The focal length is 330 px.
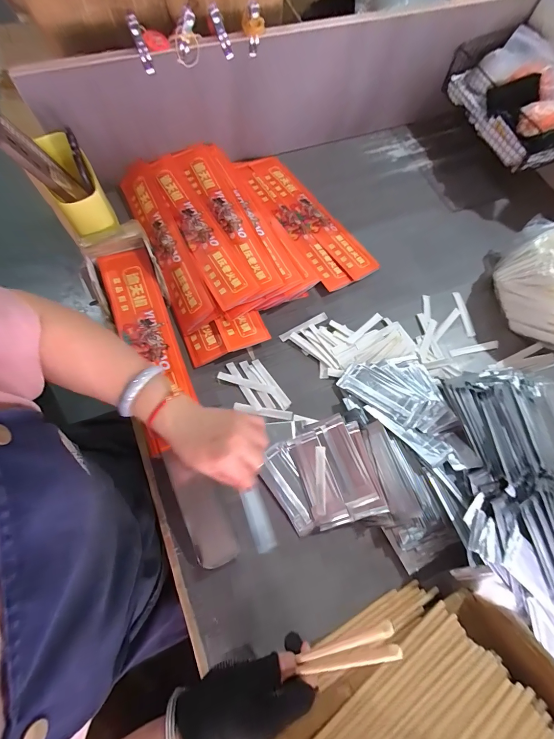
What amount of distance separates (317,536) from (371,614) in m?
0.114

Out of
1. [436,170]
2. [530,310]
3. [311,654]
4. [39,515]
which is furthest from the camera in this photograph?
[436,170]

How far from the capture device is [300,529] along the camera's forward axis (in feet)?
1.500

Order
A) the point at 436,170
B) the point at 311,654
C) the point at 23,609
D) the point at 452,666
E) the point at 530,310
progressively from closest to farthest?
the point at 23,609
the point at 311,654
the point at 452,666
the point at 530,310
the point at 436,170

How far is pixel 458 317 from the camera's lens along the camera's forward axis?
1.943 ft

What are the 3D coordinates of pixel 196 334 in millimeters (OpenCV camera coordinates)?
(-133, -57, 541)

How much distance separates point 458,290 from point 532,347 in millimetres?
156

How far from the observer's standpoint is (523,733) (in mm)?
331

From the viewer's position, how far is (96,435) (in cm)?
55.1

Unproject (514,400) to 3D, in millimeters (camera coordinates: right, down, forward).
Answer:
(345, 44, 479)

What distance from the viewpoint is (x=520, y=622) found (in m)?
0.370

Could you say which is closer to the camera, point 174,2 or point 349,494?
point 349,494

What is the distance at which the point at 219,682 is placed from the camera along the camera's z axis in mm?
317

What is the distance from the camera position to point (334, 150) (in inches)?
27.94

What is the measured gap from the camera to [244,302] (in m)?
0.529

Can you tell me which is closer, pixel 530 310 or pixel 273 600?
pixel 273 600

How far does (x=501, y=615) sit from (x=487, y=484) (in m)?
0.145

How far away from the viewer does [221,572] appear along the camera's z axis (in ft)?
1.435

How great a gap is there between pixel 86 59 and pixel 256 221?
31.9 centimetres

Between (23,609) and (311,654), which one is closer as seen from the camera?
(23,609)

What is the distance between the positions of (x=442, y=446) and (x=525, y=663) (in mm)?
234

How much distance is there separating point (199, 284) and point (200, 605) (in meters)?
0.457

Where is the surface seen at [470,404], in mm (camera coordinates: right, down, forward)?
(259, 47, 442)
